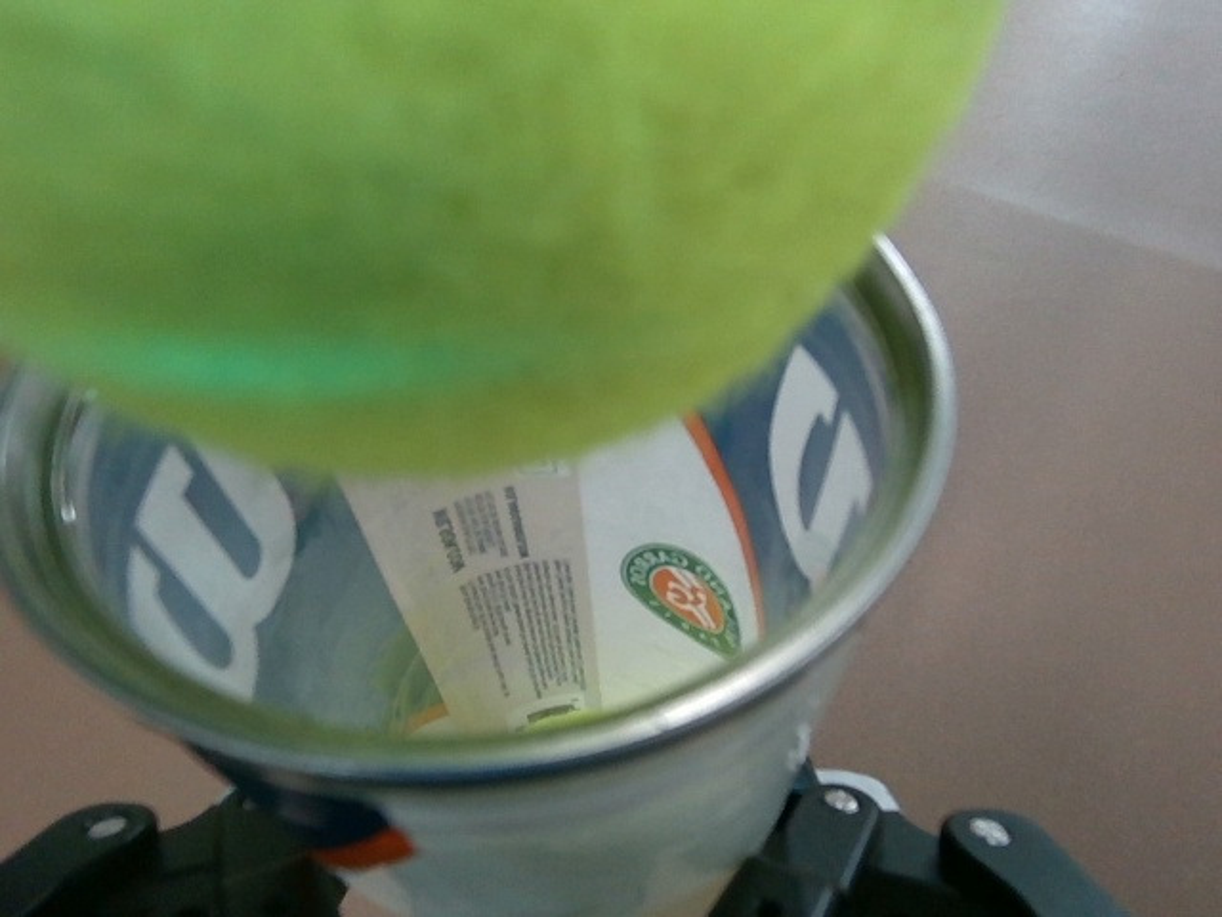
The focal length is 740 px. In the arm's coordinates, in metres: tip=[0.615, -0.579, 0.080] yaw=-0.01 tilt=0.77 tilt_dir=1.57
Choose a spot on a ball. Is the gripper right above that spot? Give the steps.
Ball: at (476, 213)
Spot straight below the gripper: (589, 828)
Offset right in the image ≈ -0.003 m
Offset up in the image ≈ 0.024 m
Image right, in the arm's axes = (cos(yaw), sin(yaw)) = (cos(-0.01), sin(-0.01)) = (1.000, -0.010)
Image up, in the arm's axes = (-sin(yaw), cos(yaw)) = (0.010, 1.000)
Move = offset right × image right + offset up × image up = -0.003 × (1.000, -0.010) + 0.024 × (0.010, 1.000) = (-0.003, 0.024) m
New position = tip + move = (0.615, -0.579) + (-0.003, 0.024) = (0.612, -0.555) m
Length of the move = √((-0.003)² + 0.024²) = 0.024 m
Lined up (within 0.02 m)? 0.024 ≥ 0.02, so no
